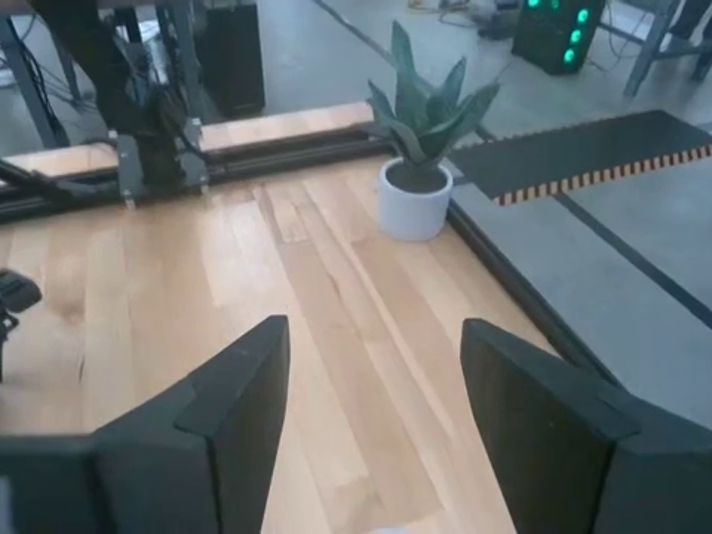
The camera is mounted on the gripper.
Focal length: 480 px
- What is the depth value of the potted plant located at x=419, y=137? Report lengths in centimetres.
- Close to 55.7 centimetres.
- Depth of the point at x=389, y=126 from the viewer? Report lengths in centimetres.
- Its depth is about 55.1 centimetres.
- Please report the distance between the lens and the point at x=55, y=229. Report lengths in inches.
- Estimated at 25.4 inches.
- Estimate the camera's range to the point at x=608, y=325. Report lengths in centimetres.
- I'd say 174.4 centimetres.
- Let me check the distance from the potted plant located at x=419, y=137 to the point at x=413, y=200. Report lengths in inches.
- approx 3.4 inches
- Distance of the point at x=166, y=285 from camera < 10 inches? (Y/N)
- N.
